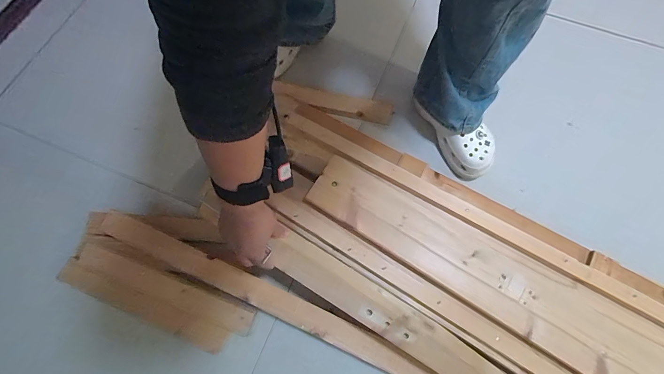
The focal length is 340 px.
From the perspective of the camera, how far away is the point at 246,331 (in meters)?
0.603

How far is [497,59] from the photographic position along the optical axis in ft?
1.804

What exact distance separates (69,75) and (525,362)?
1218 mm

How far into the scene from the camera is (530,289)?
0.545m

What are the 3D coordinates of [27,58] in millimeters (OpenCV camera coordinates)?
(-732, -310, 812)

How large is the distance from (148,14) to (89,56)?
240mm

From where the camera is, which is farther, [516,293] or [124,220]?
[124,220]

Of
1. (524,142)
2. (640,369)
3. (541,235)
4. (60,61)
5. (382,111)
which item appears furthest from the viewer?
(524,142)

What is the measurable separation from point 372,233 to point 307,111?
0.937 ft

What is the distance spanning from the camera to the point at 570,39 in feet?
3.343

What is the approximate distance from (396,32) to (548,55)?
21.01 inches

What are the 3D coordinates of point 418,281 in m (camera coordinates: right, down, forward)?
(0.141, 0.154, 0.550)

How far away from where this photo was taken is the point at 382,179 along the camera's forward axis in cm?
60.3

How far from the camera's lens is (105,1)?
94.3cm

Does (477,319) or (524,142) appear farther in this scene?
(524,142)

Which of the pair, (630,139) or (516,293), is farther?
(630,139)

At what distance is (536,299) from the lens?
1.770ft

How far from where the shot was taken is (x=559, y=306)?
0.538m

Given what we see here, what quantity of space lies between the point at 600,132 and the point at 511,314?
2.482 feet

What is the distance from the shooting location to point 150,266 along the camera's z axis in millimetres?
625

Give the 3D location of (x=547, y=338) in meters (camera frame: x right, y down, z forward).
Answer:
(0.333, 0.234, 0.521)

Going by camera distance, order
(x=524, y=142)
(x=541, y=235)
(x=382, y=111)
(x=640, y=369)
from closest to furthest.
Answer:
(x=640, y=369) < (x=541, y=235) < (x=382, y=111) < (x=524, y=142)

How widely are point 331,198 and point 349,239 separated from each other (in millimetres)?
77
